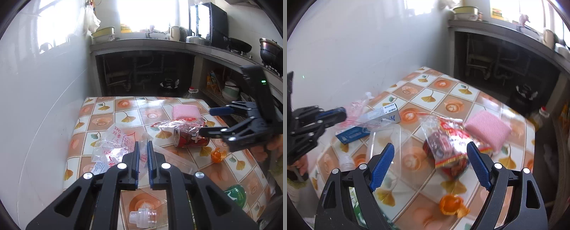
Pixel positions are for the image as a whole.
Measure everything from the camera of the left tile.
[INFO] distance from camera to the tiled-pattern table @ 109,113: 16.6 inches
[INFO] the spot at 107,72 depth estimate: 54.2 inches
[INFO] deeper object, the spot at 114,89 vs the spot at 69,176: the spot at 114,89
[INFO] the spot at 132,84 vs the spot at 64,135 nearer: the spot at 64,135
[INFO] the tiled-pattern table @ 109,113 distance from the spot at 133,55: 34.4 inches
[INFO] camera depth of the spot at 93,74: 37.2 inches
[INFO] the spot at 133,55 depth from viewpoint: 40.0 inches
